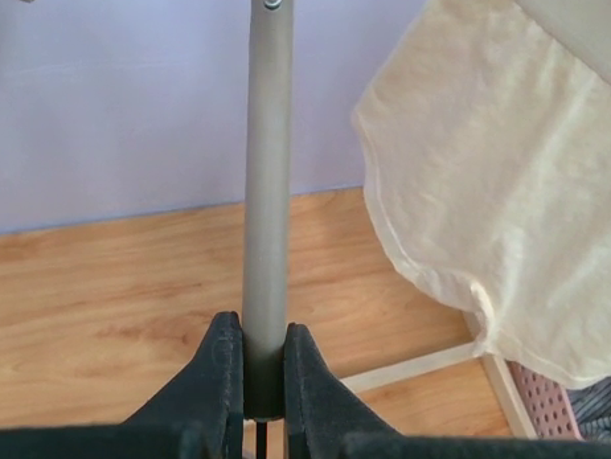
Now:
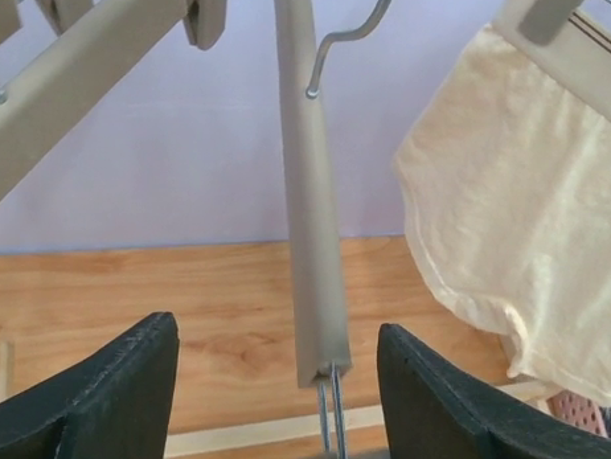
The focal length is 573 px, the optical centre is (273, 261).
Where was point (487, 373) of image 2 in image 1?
[442, 331]
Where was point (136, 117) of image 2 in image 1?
[30, 83]
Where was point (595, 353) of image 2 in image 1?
[565, 336]
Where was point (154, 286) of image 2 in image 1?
[78, 269]
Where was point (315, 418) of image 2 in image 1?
hidden
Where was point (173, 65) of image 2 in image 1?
[63, 21]
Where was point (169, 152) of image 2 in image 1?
[77, 121]
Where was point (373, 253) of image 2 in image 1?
[318, 211]
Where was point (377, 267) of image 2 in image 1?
[323, 227]
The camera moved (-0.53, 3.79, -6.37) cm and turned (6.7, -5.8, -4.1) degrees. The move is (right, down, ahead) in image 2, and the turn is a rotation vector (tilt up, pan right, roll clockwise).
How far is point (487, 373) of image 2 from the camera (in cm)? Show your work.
Same point in image 1: (442, 331)
Lens distortion: small
Corrected for the turn = (442, 331) rotated by (-6.7, 5.8, 4.1) degrees = (504, 419)
Parallax in y = 419 - 373 = 46 px
Pixels from centre = 419 - 261 = 158 px
Depth = (focal length * move down - pixels from centre * move ahead) / parallax = (573 * 3.79 - 158 * (-6.37)) / 46 = (2171.67 - (-1006.46)) / 46 = 3178.13 / 46 = 69.1 cm
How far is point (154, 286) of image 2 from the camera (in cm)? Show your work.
Same point in image 1: (78, 269)
Lens distortion: small
Corrected for the turn = (78, 269) rotated by (-6.7, 5.8, 4.1) degrees = (137, 324)
Parallax in y = 324 - 286 = 38 px
Pixels from centre = 324 - 261 = 63 px
Depth = (focal length * move down - pixels from centre * move ahead) / parallax = (573 * 3.79 - 63 * (-6.37)) / 38 = (2171.67 - (-401.31)) / 38 = 2572.98 / 38 = 67.7 cm
